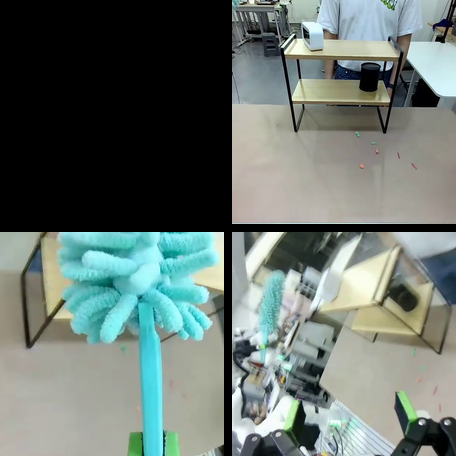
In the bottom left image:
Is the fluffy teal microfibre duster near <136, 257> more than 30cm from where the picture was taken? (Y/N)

N

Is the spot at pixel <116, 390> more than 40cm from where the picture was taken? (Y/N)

Y

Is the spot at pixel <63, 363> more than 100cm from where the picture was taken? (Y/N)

N

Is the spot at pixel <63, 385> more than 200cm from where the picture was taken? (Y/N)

N

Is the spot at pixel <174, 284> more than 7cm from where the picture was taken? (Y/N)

Y

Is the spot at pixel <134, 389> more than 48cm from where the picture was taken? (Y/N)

Y

